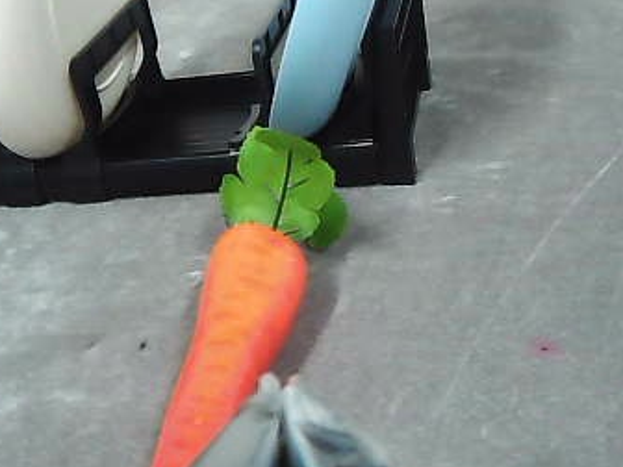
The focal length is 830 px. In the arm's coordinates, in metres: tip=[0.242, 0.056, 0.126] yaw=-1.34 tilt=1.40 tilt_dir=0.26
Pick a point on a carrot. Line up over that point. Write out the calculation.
Carrot: pixel (238, 332)
Where the gripper would land: below the picture
Offset right in the picture ≈ -0.030 m
Offset up in the picture ≈ 0.135 m
Picture right, in the arm's axes = (cos(yaw), sin(yaw)) = (cos(-1.34), sin(-1.34)) = (0.229, -0.973)
Picture up, in the arm's axes = (-sin(yaw), cos(yaw)) = (0.973, 0.229)
Move = offset right × picture right + offset up × picture up = -0.030 × (0.229, -0.973) + 0.135 × (0.973, 0.229) = (0.124, 0.060) m
Target = tip + move = (0.242, 0.056) + (0.124, 0.060) = (0.366, 0.116) m
Distance to move = √(0.124² + 0.060²) = 0.138 m
Already lined up (within 0.02 m)? 0.138 ≥ 0.02, so no
